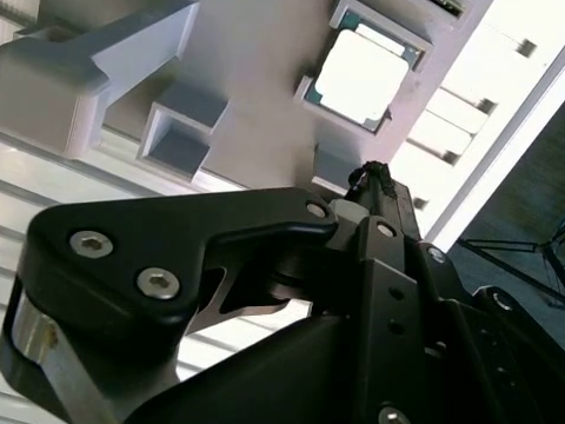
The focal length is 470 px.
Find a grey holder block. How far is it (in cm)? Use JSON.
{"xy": [186, 116], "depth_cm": 24.7}
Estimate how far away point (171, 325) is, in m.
0.073
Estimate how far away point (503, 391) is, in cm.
8.1
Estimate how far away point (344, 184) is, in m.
0.278
